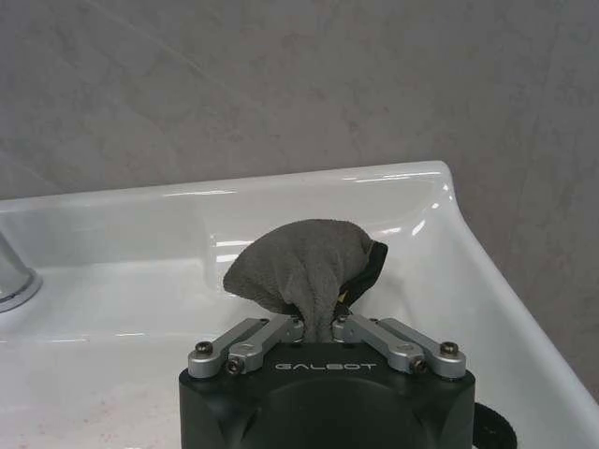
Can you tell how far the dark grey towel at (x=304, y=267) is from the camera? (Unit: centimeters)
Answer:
19.4 cm
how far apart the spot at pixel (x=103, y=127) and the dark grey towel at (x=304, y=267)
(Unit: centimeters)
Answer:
23.3 cm
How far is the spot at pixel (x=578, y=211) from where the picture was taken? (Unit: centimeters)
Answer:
34.4 cm
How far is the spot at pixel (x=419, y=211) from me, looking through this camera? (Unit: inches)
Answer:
11.8 in
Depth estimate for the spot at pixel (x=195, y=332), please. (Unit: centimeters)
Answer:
28.2 cm
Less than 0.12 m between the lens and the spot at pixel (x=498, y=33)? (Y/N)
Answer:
N
